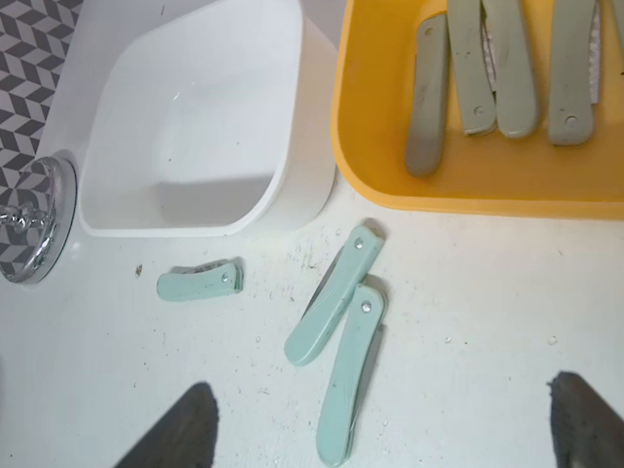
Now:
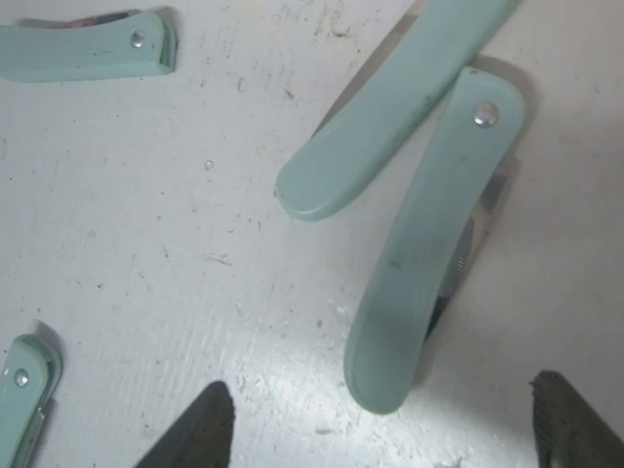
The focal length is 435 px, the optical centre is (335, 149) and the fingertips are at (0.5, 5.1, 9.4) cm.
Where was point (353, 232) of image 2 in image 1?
[322, 370]
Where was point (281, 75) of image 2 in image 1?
[288, 289]
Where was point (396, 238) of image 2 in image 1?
[334, 372]
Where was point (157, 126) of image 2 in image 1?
[234, 320]
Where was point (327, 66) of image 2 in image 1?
[307, 283]
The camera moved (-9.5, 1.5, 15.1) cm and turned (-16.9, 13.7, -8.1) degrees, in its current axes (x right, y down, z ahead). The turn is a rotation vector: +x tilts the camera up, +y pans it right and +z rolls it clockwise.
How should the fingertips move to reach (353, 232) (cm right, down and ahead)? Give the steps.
Same point in image 1: (322, 370)
Lens distortion: small
Without the rotation = (322, 370) rotated by (16.9, -13.7, 8.1) degrees = (200, 221)
Parallax in x = 200 − 353 = -153 px
Pixels from centre = 200 − 335 = -135 px
Depth = (focal length × move right − pixels from centre × move ahead) ÷ parallax = (435 × (-9.5) − (-135) × 15.1) ÷ (-153) = (-4132.5 − (-2038.5)) ÷ (-153) = -2094 ÷ (-153) = 13.7 cm
Right of the camera ≈ 0.6 cm
Down from the camera ≈ 2.4 cm
Offset = (right, down, depth) − fingertips = (0.6, 2.4, 13.7) − (0.5, 5.1, 9.4) = (0.1, -2.7, 4.3) cm
Would the fingertips close on that exact spot? no
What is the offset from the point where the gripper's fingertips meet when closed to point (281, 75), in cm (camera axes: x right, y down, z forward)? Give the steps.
Same point in image 1: (288, 289)
Lens distortion: small
Without the rotation = (288, 289) rotated by (16.9, -13.7, 8.1) degrees = (172, 145)
Parallax in x = 172 − 281 = -109 px
Pixels from centre = 172 − 335 = -163 px
Depth = (focal length × move right − pixels from centre × move ahead) ÷ parallax = (435 × (-9.5) − (-163) × 15.1) ÷ (-109) = (-4132.5 − (-2461.3)) ÷ (-109) = -1671.2 ÷ (-109) = 15.3 cm
Right of the camera ≈ -1.9 cm
Down from the camera ≈ -2.4 cm
Offset = (right, down, depth) − fingertips = (-1.9, -2.4, 15.3) − (0.5, 5.1, 9.4) = (-2.4, -7.5, 5.9) cm
Would the fingertips close on that exact spot? no
